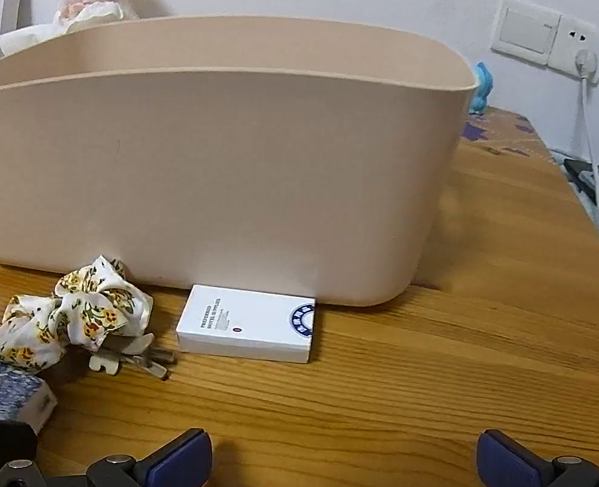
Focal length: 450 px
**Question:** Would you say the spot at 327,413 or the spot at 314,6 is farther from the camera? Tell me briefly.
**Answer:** I'd go with the spot at 314,6.

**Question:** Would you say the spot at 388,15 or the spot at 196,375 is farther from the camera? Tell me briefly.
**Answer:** I'd go with the spot at 388,15.

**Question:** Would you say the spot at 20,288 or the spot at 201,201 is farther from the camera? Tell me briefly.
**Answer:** I'd go with the spot at 20,288.

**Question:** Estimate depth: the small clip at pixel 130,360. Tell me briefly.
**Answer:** Depth: 18.8 centimeters.

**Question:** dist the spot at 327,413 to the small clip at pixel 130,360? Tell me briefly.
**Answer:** Looks like 9.1 centimeters.

